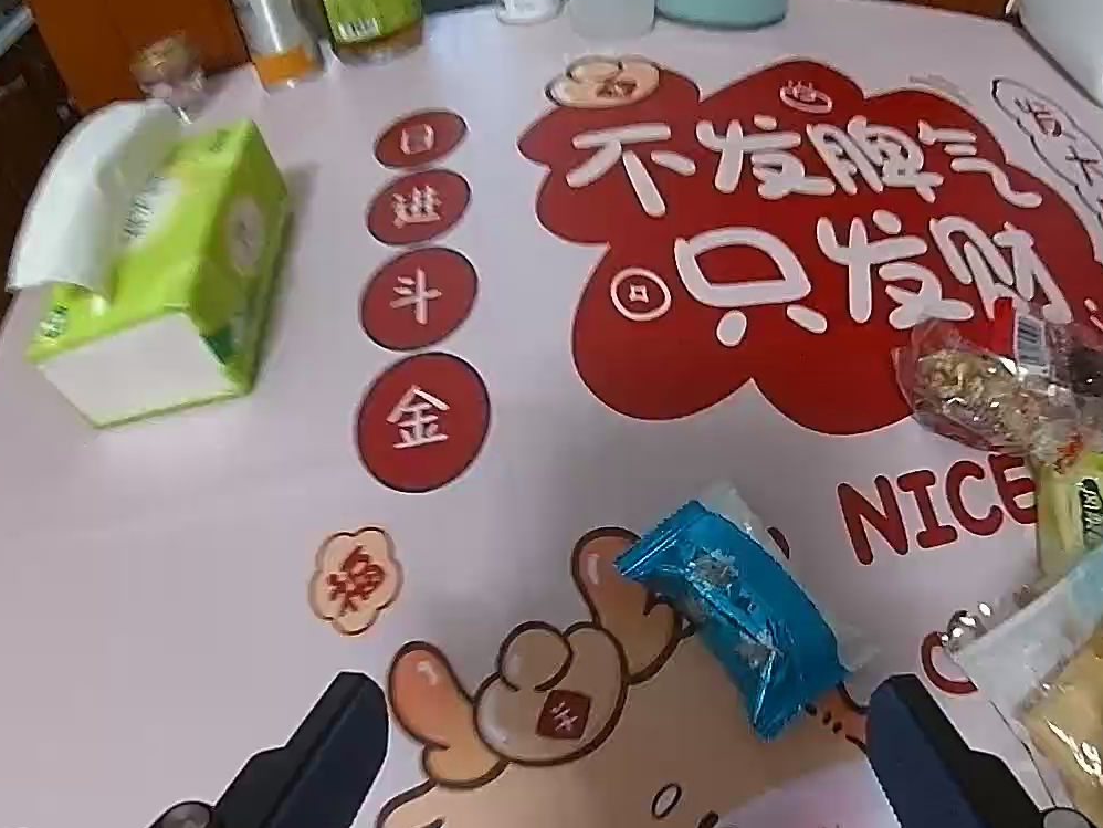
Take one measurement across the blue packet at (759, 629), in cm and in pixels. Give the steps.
Actual size ~ 7.6 cm
Edge pixels: (664, 517), (819, 700)
Apparent size = sqrt((819 - 664)**2 + (700 - 517)**2) = 240 px
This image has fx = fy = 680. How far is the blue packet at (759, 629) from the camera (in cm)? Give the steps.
Distance = focal length * actual size / apparent size = 680 * 7.6 / 240 = 21.5 cm
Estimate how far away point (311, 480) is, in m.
0.247
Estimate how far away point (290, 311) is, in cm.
28.6
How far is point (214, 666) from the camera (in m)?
0.214
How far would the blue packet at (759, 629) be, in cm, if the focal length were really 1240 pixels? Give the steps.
Distance = focal length * actual size / apparent size = 1240 * 7.6 / 240 = 39.3 cm
